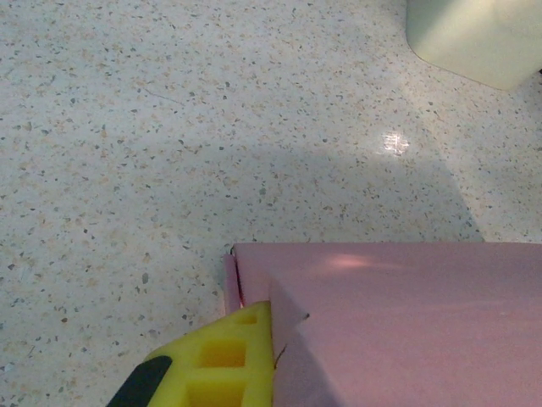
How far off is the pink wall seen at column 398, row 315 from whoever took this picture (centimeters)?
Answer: 6.6
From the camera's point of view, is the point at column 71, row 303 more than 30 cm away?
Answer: no
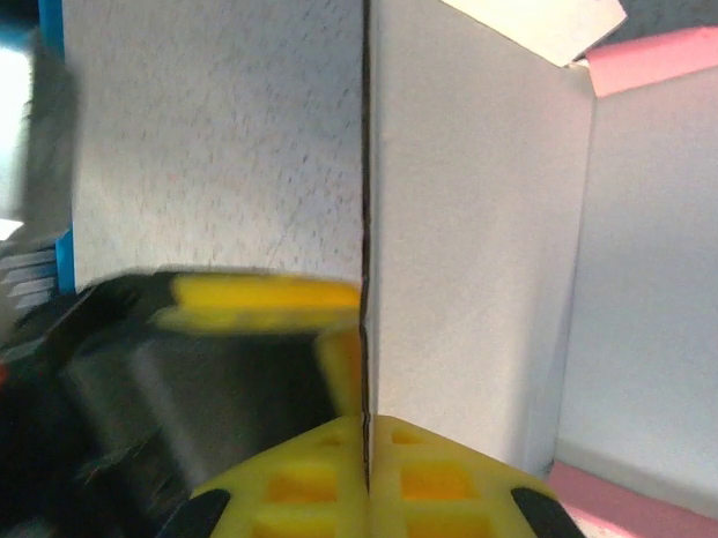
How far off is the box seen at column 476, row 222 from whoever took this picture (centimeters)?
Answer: 14.5
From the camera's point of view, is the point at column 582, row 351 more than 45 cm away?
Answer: no
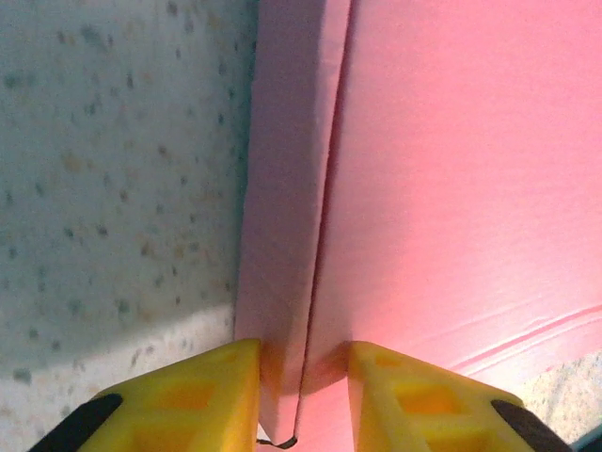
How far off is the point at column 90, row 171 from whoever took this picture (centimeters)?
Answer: 8.0
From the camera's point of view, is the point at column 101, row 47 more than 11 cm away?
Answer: no
